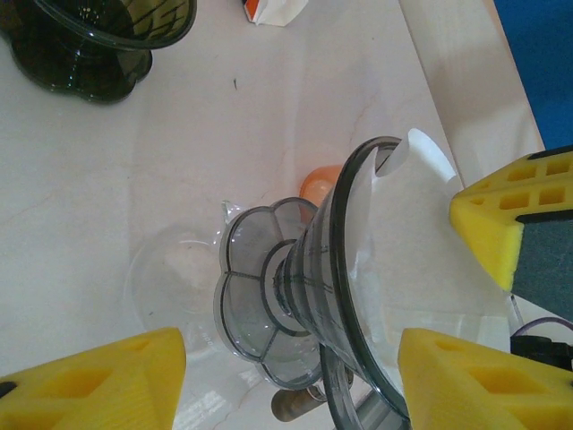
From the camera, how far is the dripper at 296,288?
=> It's 14.3 centimeters away.
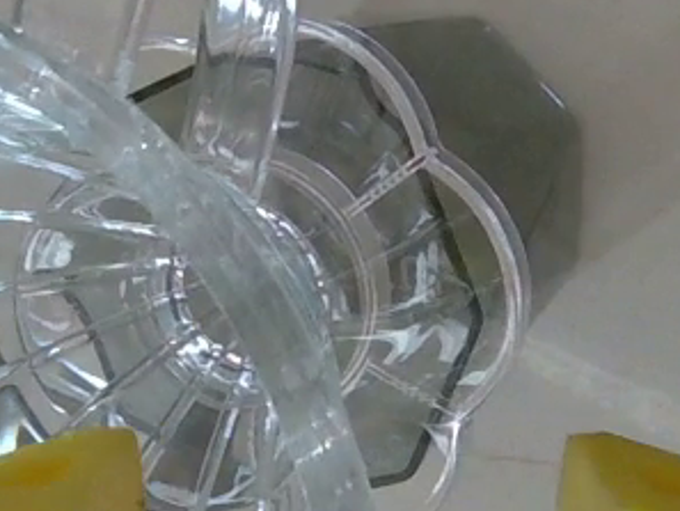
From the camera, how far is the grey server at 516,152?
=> It's 23.1 centimeters away.
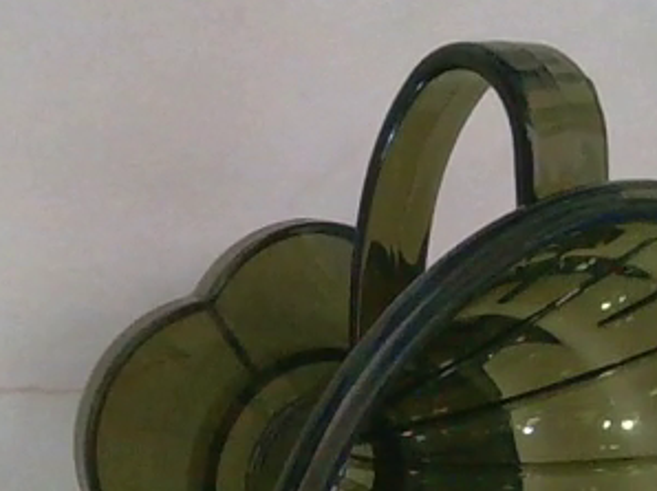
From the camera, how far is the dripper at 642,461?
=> It's 14.2 centimeters away.
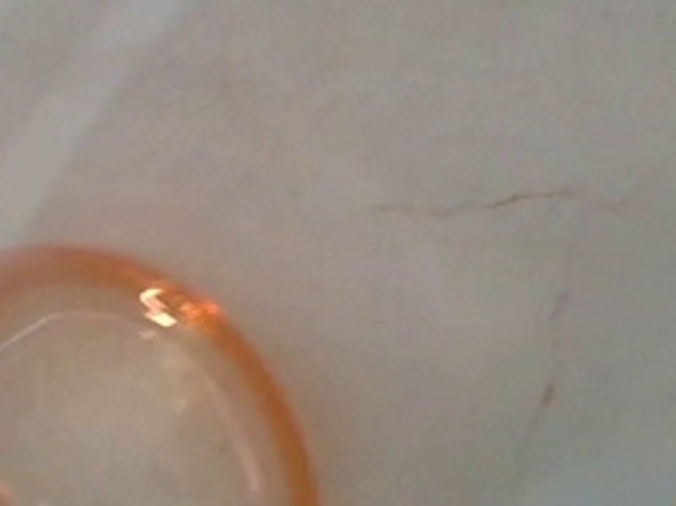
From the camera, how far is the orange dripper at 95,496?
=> It's 20.8 centimeters away.
